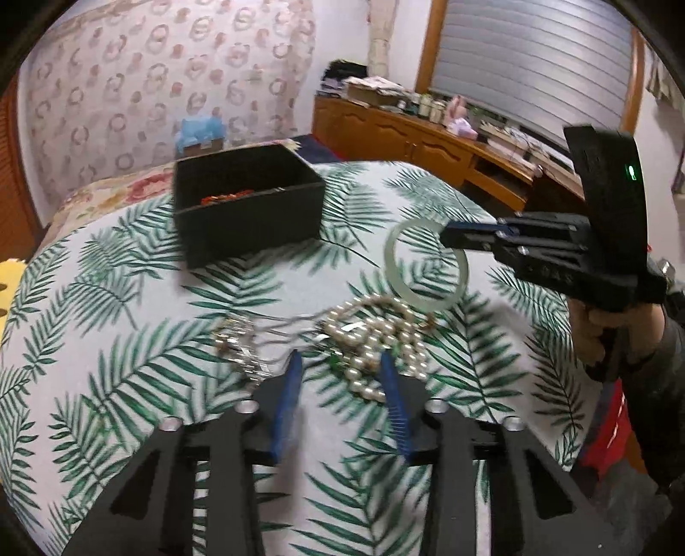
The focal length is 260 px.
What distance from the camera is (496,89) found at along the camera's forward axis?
3.537ft

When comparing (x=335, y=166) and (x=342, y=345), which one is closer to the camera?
(x=342, y=345)

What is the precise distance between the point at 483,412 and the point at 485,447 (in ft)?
0.33

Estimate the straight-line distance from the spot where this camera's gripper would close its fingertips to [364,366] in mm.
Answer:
29

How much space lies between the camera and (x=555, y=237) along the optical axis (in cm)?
15.3

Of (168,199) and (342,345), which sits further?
(168,199)

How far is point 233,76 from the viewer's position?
52.29 inches

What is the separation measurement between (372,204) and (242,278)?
0.608ft

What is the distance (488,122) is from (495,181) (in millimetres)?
656

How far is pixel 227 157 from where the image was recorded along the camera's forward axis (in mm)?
246

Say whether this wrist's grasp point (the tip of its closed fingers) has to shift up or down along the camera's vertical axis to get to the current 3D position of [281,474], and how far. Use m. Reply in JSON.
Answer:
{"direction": "down", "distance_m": 0.060}

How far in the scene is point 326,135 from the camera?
189.5cm

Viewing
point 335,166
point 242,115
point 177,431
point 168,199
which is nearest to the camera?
point 177,431

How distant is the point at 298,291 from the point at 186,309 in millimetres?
87

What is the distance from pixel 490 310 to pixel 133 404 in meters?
0.29

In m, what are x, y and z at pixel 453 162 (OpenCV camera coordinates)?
(0.575, -0.665, 1.164)

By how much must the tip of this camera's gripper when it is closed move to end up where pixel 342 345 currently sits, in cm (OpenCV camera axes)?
(0.1, -0.1, 3.1)

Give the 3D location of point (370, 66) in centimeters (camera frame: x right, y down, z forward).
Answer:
(22.3, -180.3, 153.2)

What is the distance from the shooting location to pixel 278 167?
0.28 meters

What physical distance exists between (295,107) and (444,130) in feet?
4.18

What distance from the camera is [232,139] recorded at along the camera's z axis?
5.503ft

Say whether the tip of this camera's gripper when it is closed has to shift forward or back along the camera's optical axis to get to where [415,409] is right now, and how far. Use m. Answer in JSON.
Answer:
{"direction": "back", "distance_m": 0.050}

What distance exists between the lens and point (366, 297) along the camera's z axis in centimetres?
19.6

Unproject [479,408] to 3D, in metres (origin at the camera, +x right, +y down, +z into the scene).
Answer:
(0.093, 0.079, 0.148)

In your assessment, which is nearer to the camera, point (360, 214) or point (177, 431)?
point (177, 431)

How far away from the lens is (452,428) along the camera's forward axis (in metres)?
0.07

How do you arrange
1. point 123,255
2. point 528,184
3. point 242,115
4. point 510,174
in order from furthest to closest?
point 242,115 → point 510,174 → point 528,184 → point 123,255
